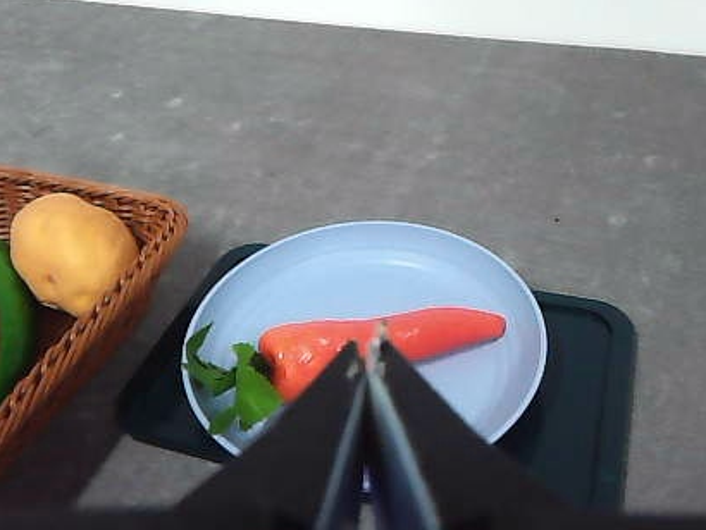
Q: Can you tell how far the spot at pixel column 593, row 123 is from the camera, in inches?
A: 24.9 inches
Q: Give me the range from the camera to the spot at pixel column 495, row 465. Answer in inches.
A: 3.5 inches
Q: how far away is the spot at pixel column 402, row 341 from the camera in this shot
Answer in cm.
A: 41.8 centimeters
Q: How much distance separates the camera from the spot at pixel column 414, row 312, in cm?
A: 43.1 centimeters
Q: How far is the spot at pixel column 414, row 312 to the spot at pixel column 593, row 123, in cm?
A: 29.7 centimeters
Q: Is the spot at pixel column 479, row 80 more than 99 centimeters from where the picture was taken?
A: nope
